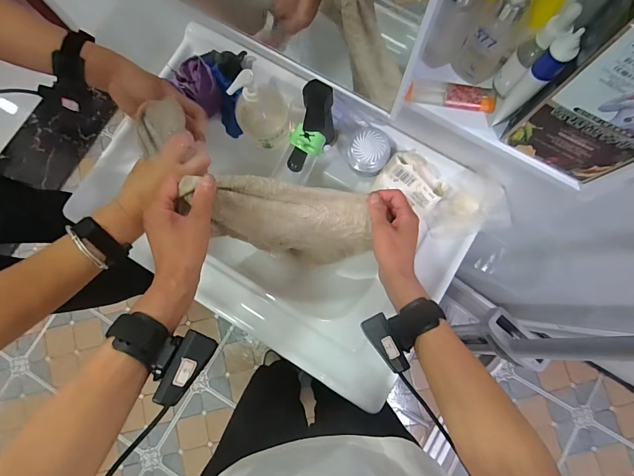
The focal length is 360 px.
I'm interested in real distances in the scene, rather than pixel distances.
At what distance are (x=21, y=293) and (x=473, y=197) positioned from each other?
59.8cm

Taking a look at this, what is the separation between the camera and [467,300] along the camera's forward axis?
4.039 feet

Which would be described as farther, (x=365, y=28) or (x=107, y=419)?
(x=365, y=28)

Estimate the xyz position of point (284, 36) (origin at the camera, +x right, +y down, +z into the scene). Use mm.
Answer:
(-48, -301, 539)

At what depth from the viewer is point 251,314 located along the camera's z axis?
0.58 metres

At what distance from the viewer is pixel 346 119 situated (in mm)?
601

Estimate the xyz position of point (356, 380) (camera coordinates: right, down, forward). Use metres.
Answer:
(0.059, 0.216, 0.544)

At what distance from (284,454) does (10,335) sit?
325 millimetres

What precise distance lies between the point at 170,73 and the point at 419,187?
0.45 meters

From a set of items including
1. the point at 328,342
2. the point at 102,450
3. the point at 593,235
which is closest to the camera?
the point at 102,450

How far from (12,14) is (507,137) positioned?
57.5cm

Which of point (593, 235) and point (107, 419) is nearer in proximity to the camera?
point (107, 419)

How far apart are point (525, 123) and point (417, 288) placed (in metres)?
0.20

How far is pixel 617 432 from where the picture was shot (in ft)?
4.08

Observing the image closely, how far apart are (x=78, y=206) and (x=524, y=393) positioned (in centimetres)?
141.4

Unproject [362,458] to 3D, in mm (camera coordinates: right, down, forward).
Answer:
(51, 253, 412)

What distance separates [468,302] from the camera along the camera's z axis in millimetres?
1230

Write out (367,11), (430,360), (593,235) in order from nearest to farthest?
(430,360)
(367,11)
(593,235)

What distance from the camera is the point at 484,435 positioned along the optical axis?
0.32 m

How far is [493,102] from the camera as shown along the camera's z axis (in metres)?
0.34

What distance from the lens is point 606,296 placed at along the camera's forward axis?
0.83m

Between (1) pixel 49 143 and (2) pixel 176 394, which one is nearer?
(2) pixel 176 394

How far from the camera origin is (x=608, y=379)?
1.29 meters
